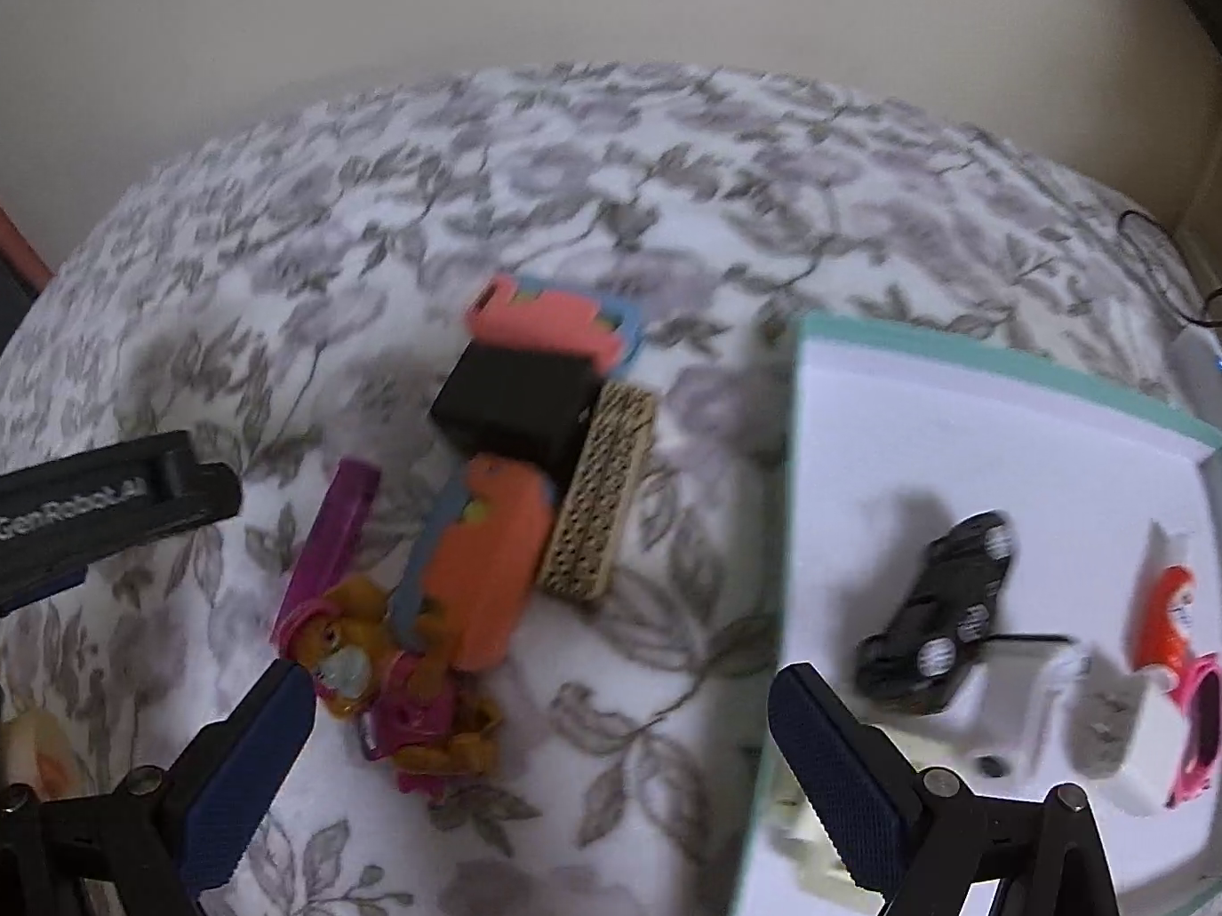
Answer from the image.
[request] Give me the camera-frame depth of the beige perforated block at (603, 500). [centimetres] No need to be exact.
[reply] Approximately 18 centimetres.
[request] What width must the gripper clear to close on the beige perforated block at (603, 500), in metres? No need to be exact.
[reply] Approximately 0.02 metres.
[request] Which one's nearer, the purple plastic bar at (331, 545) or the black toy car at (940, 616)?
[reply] The black toy car.
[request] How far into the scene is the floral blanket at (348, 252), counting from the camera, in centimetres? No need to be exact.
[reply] Approximately 29 centimetres.
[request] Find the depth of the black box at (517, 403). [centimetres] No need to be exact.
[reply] Approximately 18 centimetres.
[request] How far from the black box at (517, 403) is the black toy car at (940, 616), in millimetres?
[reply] Approximately 151 millimetres.
